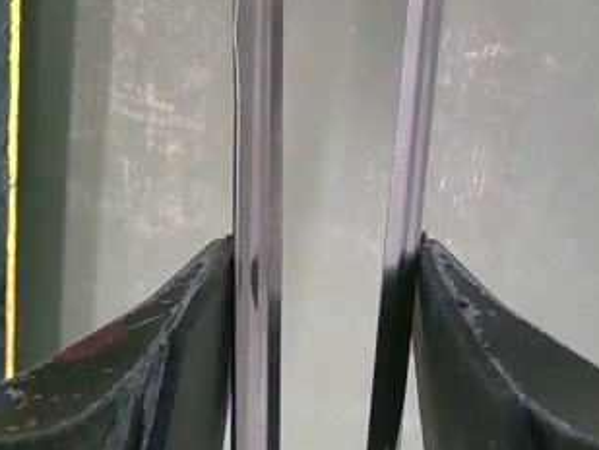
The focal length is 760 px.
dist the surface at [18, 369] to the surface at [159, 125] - 4.0 inches
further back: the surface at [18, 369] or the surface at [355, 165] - the surface at [18, 369]
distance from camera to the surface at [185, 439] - 3.8 inches
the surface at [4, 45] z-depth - 8.4 inches
